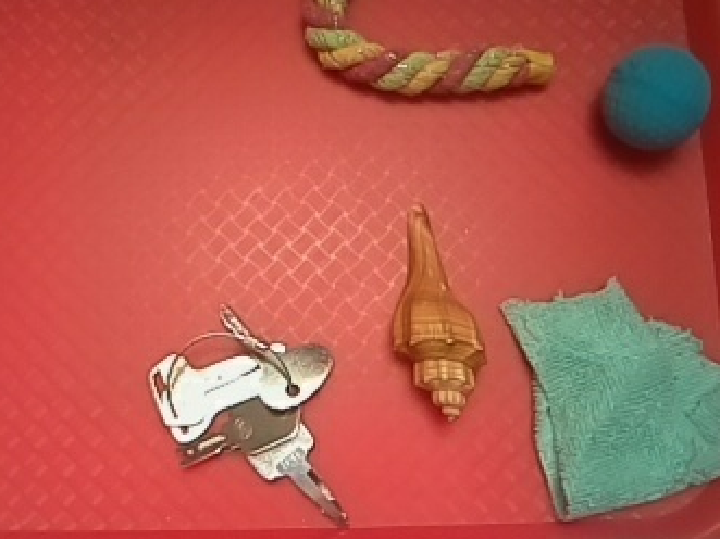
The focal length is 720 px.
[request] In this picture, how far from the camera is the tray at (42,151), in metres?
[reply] ~0.304 metres
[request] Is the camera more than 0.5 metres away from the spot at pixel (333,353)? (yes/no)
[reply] no
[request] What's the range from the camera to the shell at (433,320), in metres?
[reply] ~0.272 metres
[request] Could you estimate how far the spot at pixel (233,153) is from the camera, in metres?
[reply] ~0.309 metres
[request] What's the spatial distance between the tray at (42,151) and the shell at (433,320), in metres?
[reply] ~0.182 metres
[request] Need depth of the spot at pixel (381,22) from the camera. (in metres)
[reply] ~0.326 metres
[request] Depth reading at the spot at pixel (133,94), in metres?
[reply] ~0.312 metres
